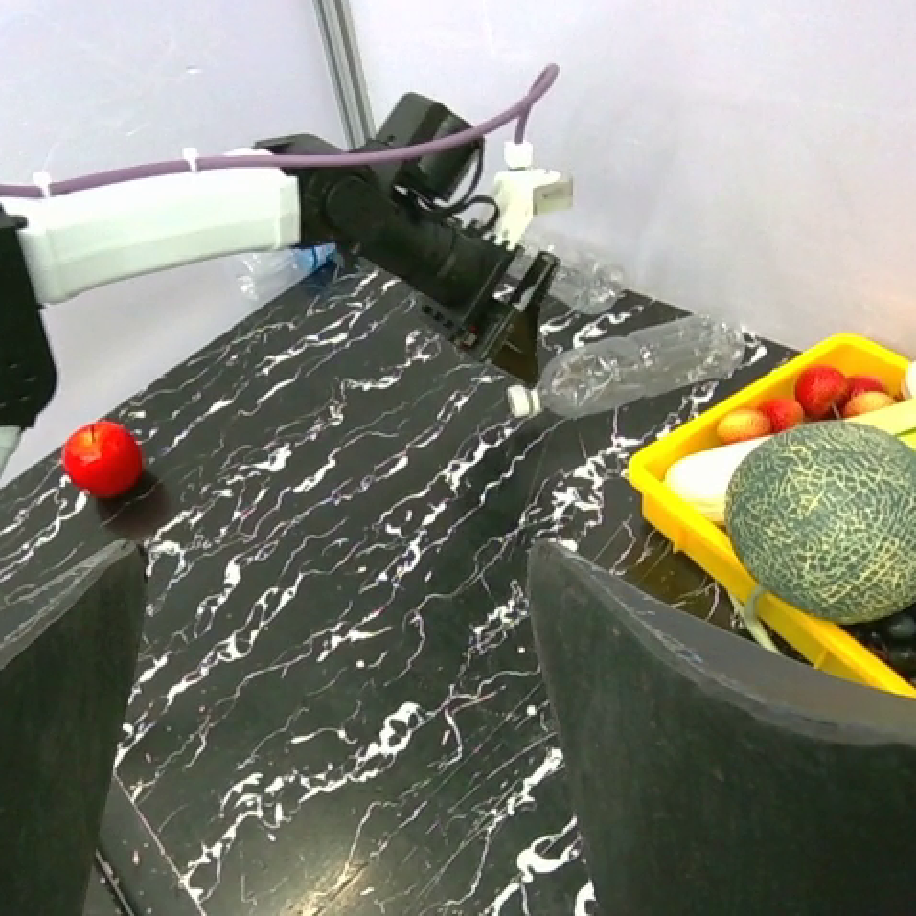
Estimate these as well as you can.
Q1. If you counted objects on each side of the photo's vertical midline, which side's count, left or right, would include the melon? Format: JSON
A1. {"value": "right"}

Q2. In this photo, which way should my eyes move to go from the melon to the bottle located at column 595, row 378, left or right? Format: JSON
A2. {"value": "left"}

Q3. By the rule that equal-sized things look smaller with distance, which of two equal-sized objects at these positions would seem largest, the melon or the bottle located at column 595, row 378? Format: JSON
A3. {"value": "the melon"}

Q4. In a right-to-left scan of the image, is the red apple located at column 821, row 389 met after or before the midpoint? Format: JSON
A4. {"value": "before"}

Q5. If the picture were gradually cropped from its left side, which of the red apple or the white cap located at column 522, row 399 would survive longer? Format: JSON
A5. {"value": "the red apple"}

